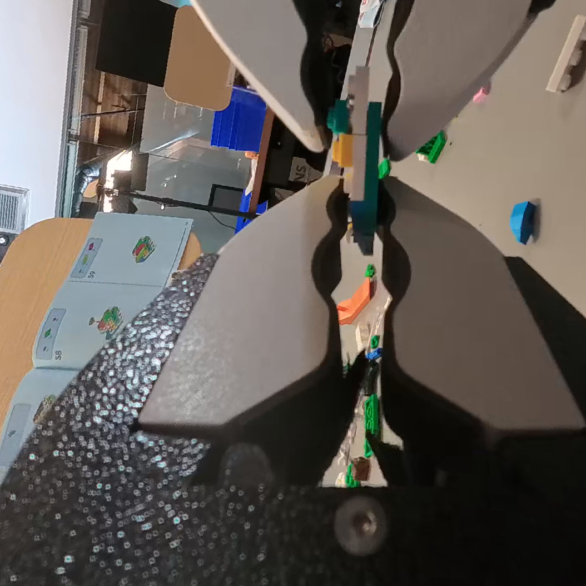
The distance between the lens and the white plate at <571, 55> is 0.122 m.
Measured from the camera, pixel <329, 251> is 0.103 m away.
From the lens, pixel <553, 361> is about 0.070 m away.
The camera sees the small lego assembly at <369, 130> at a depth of 0.101 m.
